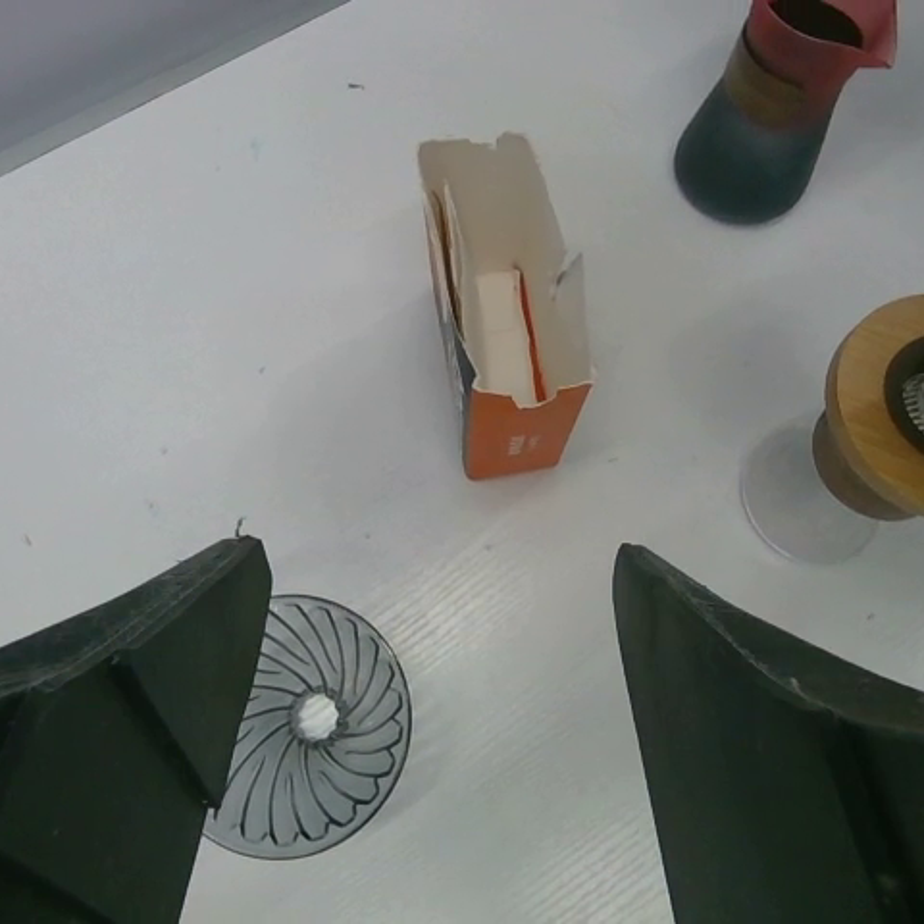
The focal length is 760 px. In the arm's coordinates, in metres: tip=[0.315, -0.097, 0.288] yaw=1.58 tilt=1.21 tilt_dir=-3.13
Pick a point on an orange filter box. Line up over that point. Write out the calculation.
Orange filter box: pixel (507, 283)
Where the gripper would land: (451, 659)
Offset right in the picture ≈ 0.030 m
Offset up in the picture ≈ 0.231 m
Picture right, in the arm's axes = (cos(yaw), sin(yaw)) = (cos(1.58), sin(1.58)) = (-0.009, 1.000)
Picture up, in the arm's axes = (-sin(yaw), cos(yaw)) = (-1.000, -0.009)
Move = offset right * picture right + offset up * picture up = 0.030 * (-0.009, 1.000) + 0.231 * (-1.000, -0.009) = (-0.231, 0.028) m
Target = tip + move = (0.315, -0.097) + (-0.231, 0.028) = (0.084, -0.069) m
Length of the move = sqrt((-0.231)^2 + 0.028^2) = 0.233 m
Already lined up (within 0.02 m)? 0.233 >= 0.02, so no
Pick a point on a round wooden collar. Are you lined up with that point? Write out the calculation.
Round wooden collar: pixel (913, 482)
Where the gripper would land: (451, 659)
Offset right in the picture ≈ 0.184 m
Offset up in the picture ≈ 0.060 m
Picture right, in the arm's axes = (cos(yaw), sin(yaw)) = (cos(1.58), sin(1.58)) = (-0.009, 1.000)
Picture up, in the arm's axes = (-sin(yaw), cos(yaw)) = (-1.000, -0.009)
Move = offset right * picture right + offset up * picture up = 0.184 * (-0.009, 1.000) + 0.060 * (-1.000, -0.009) = (-0.062, 0.183) m
Target = tip + move = (0.315, -0.097) + (-0.062, 0.183) = (0.253, 0.086) m
Length of the move = sqrt((-0.062)^2 + 0.183^2) = 0.193 m
Lined up (within 0.02 m)? 0.193 >= 0.02, so no
